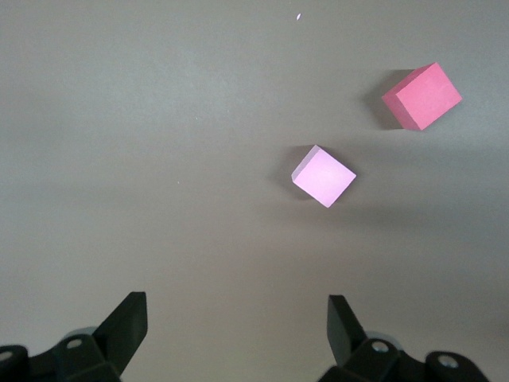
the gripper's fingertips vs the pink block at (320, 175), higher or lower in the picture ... Lower.
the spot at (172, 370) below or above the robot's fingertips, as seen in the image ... Below.
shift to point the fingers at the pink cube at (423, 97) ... Right: 8.8in, up: 6.5in.
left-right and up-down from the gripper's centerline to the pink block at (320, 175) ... Right: 3.9in, up: 2.6in.
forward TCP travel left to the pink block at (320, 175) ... 10.6in.
